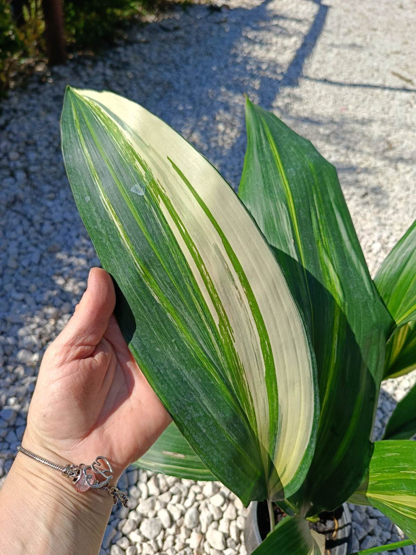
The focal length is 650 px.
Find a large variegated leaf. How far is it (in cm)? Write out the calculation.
Pixel: (195, 294)
Endpoints: (92, 91), (292, 491)
Apparent size = sqrt((292 - 92)**2 + (491 - 91)**2) = 447 px
Real size ~ 25.0 cm
Distance = focal length * real size / apparent size = 650 * 25.0 / 447 = 36.4 cm
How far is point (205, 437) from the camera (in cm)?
36.8
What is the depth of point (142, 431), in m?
0.435
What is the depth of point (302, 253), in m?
0.439
